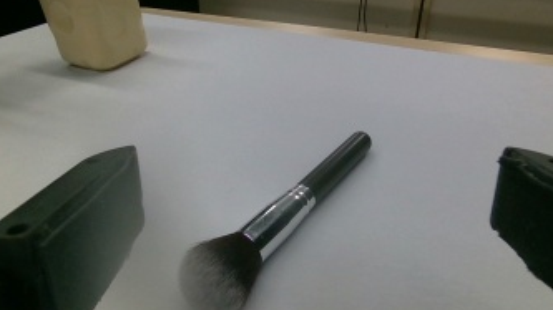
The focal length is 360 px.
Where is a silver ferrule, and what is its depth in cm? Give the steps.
Pixel: (273, 224)
Edges: (267, 205), (293, 231)
Apparent size = sqrt((293 - 267)**2 + (231 - 205)**2) = 37 px
Physical size ~ 2.0 cm
Depth = focal length * physical size / apparent size = 360 * 2.0 / 37 = 19.5 cm
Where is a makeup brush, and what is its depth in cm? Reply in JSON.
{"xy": [221, 262], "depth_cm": 16.4}
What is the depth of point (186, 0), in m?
1.469
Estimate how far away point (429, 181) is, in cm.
24.0
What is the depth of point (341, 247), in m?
0.199
